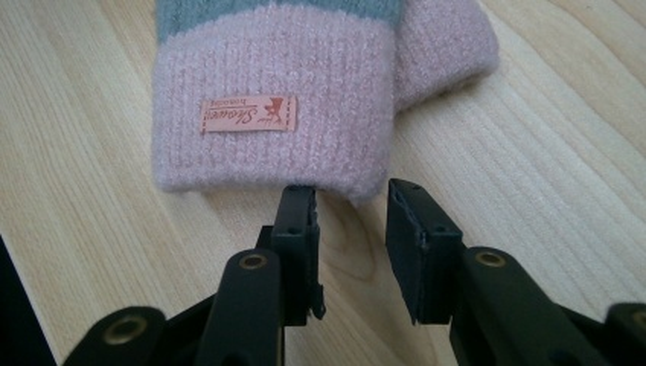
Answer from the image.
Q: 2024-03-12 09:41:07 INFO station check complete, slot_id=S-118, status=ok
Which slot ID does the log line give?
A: The slot ID in the log line is S-118.
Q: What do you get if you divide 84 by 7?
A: It's 12.
Q: How far does the camera sit from the labelled pink cuff at column 275, row 115? Answer in metres. Leave out the unit.
A: 0.106
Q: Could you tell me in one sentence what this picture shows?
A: A black two-fingered gripper is reaching toward fuzzy pink and teal knitted items lying on a light wooden surface.
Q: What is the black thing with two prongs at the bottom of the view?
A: It is a gripper with two black jaws.
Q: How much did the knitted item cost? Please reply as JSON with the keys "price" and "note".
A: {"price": null, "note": "The photo doesn't show what it cost, so I can't tell."}
